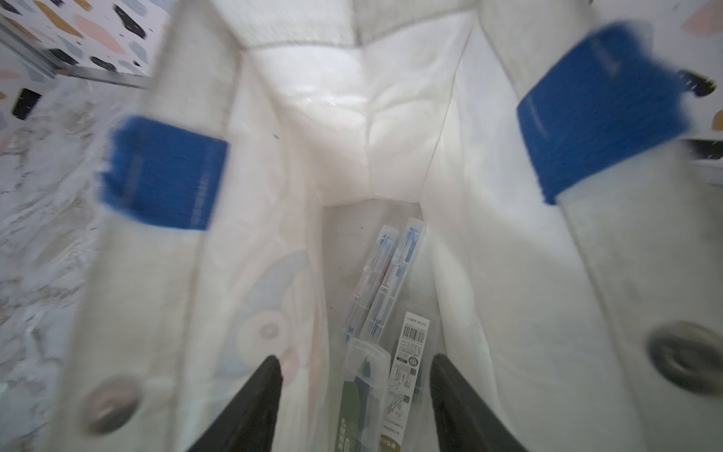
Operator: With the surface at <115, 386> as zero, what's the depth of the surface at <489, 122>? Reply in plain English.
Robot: The range offset of the surface at <489, 122> beyond the surface at <115, 386> is 1.5 inches.
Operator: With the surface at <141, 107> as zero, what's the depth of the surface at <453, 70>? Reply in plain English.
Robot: The range offset of the surface at <453, 70> beyond the surface at <141, 107> is 1.9 inches.
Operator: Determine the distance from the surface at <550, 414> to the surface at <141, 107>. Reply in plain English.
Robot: The real-world distance between the surface at <550, 414> and the surface at <141, 107> is approximately 7.3 inches.
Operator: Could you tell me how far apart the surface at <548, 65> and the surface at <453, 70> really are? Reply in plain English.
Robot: Measured in 3D, the distance from the surface at <548, 65> to the surface at <453, 70> is 2.6 inches.
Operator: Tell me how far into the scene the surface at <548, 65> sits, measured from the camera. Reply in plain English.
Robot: The surface at <548, 65> is at a depth of 3.4 inches.
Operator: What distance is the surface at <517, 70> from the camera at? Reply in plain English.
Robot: The estimated depth of the surface at <517, 70> from the camera is 3.8 inches.
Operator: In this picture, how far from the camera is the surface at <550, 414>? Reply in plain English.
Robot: Measured from the camera, the surface at <550, 414> is 3.6 inches away.
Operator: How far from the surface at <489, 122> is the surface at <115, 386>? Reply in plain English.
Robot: The real-world distance between the surface at <115, 386> and the surface at <489, 122> is approximately 6.5 inches.
